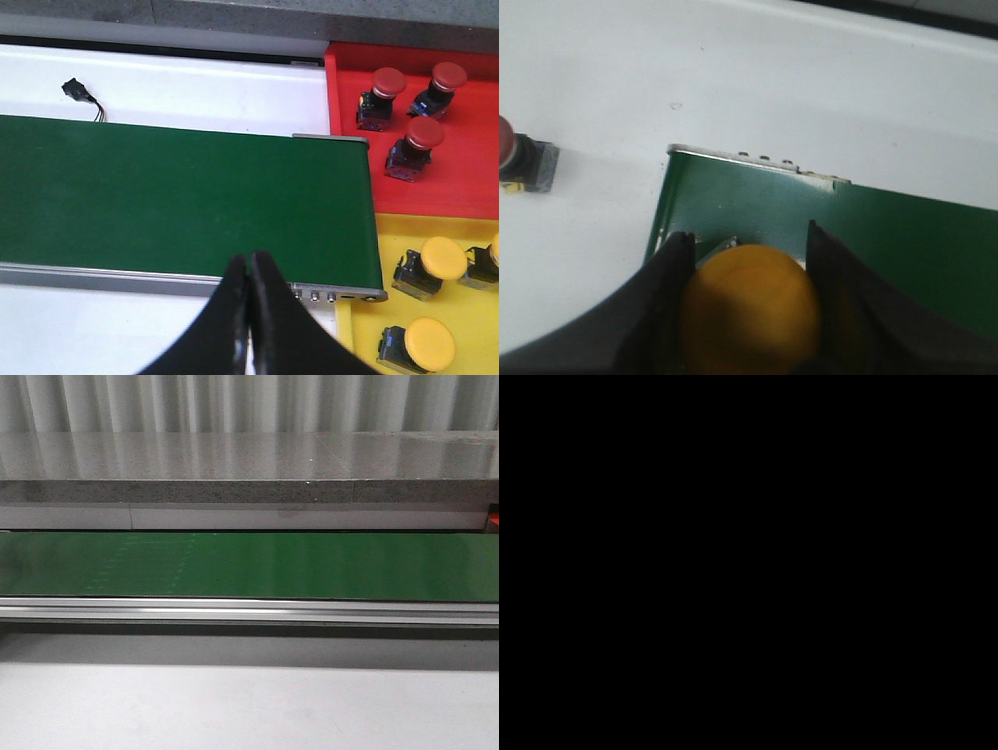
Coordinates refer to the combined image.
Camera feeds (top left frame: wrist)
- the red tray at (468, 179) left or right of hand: right
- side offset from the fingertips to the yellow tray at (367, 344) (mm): right 107
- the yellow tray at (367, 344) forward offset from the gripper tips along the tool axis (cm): 17.6
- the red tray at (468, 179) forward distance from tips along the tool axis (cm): 31.8
